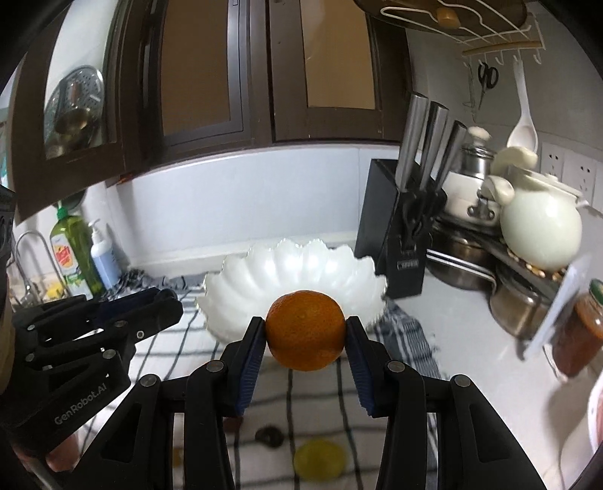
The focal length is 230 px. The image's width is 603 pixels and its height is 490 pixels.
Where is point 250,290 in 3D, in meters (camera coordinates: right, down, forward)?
(-0.100, 0.057, 0.415)

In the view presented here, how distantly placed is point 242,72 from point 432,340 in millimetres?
705

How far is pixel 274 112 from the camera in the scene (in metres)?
0.437

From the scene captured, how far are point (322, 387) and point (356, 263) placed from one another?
0.223 metres

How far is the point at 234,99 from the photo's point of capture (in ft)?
1.543

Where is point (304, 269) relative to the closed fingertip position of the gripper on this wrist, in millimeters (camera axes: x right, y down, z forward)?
(-2, -17, 321)

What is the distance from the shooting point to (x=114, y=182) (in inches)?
15.33

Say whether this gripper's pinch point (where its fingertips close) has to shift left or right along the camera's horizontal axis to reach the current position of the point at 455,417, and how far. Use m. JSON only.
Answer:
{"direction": "right", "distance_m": 0.047}

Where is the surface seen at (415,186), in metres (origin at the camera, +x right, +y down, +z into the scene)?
(0.154, -0.102, 0.285)

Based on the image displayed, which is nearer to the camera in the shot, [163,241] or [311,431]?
[311,431]

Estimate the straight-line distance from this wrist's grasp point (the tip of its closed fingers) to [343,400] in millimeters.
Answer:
172

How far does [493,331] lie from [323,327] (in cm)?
37.0

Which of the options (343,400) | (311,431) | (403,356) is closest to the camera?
(311,431)

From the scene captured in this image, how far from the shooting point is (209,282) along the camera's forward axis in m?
0.358

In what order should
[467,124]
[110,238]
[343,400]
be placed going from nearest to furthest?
1. [343,400]
2. [467,124]
3. [110,238]

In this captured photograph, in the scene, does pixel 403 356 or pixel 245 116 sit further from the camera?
pixel 245 116

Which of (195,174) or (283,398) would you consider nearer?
(283,398)

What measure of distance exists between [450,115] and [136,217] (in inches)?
30.94

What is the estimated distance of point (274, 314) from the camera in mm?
117

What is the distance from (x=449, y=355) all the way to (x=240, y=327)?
1.035 ft

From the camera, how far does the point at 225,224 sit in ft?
1.573

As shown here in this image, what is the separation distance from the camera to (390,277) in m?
0.369

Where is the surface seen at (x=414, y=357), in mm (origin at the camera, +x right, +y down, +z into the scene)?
(151, 135, 276)

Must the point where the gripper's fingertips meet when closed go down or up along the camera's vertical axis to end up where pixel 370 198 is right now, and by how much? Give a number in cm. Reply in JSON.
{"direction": "up", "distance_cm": 14.2}

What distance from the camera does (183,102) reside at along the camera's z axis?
1.479 feet

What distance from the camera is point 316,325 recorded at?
107mm
